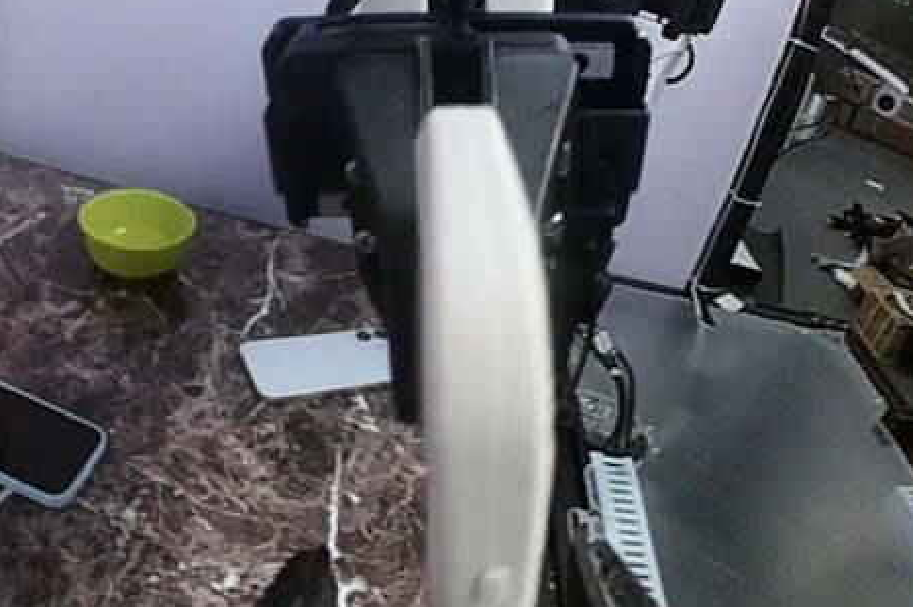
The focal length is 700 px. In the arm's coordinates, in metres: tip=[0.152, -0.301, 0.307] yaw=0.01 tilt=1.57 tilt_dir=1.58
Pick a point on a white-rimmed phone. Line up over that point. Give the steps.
White-rimmed phone: pixel (1, 432)
Where the gripper would land: (453, 577)
Gap right in the picture ≈ -0.244 m
Gap up in the picture ≈ 0.236 m
Picture right, in the arm's axes = (cos(yaw), sin(yaw)) = (cos(0.01), sin(0.01)) = (1.000, 0.010)
Picture up, in the arm's axes = (-sin(yaw), cos(yaw)) = (-0.010, 1.000)
Move = gap right × picture right + gap up × picture up = -0.244 × (1.000, 0.010) + 0.236 × (-0.010, 1.000) = (-0.246, 0.234) m
New position = tip + move = (0.152, -0.301) + (-0.246, 0.234) = (-0.094, -0.067) m
Distance to move = √((-0.246)² + 0.234²) = 0.340 m
Lined up already (within 0.02 m)? 0.340 ≥ 0.02, so no
